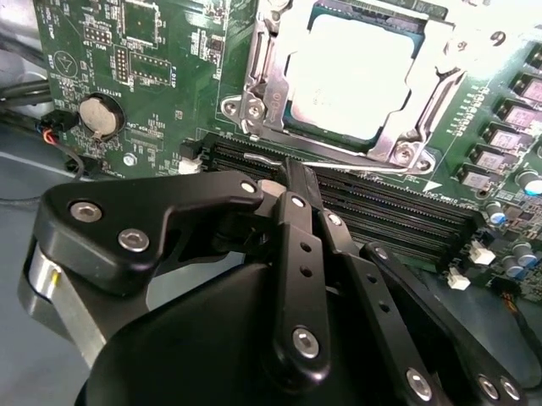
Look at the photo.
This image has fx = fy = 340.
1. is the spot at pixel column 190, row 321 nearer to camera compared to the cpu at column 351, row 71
yes
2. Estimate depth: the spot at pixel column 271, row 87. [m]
0.142 m
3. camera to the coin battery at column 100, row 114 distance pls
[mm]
168 mm
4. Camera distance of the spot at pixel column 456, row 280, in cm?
16.9 cm
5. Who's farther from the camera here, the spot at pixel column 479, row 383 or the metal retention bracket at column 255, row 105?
the metal retention bracket at column 255, row 105
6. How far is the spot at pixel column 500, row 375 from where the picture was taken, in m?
0.082 m
